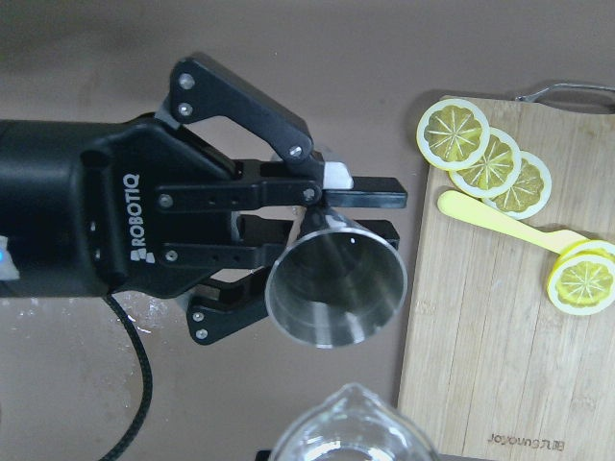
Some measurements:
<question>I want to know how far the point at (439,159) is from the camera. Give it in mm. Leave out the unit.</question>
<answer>367</answer>
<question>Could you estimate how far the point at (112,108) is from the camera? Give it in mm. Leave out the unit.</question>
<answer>405</answer>
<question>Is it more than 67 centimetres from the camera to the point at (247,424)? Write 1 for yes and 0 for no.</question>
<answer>0</answer>
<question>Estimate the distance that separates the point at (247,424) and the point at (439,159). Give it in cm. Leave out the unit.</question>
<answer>31.8</answer>
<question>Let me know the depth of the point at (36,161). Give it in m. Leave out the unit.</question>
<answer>0.162</answer>
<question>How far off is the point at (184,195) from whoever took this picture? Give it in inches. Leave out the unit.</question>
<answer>7.0</answer>
